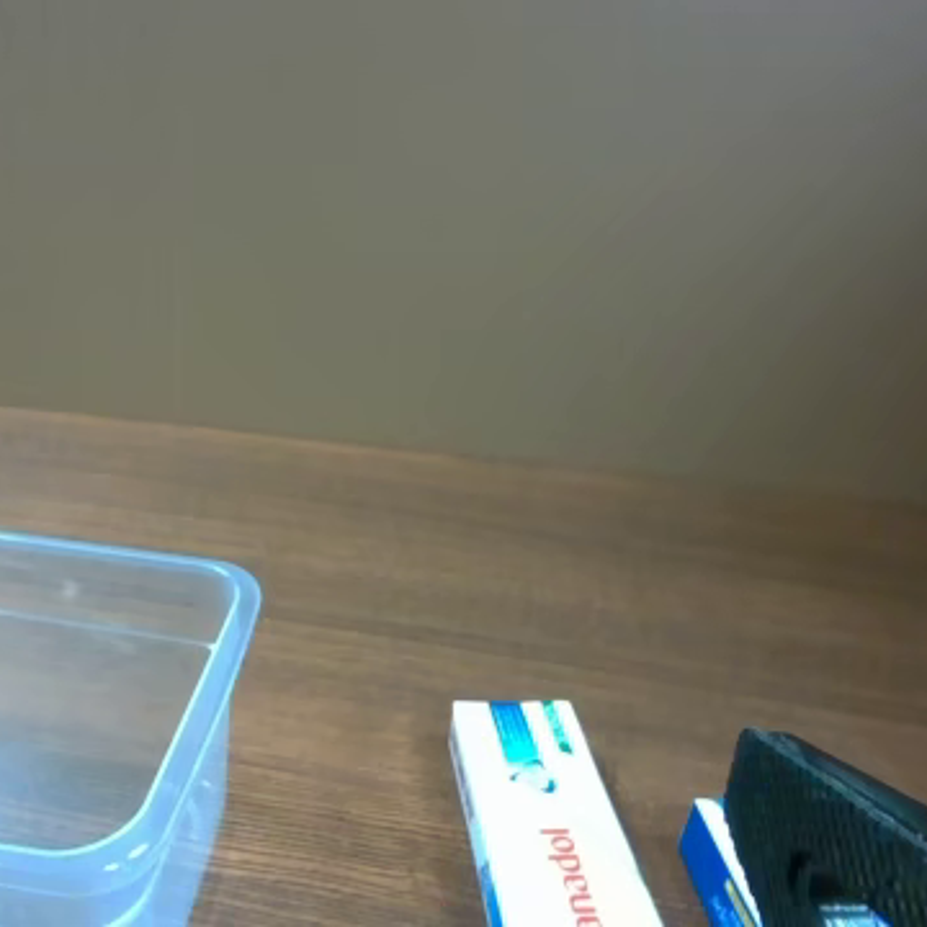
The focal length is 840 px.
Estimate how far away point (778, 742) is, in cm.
8.8
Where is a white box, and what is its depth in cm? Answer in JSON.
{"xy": [560, 876], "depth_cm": 27.9}
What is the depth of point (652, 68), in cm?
50.5
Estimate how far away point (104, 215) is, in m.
0.589
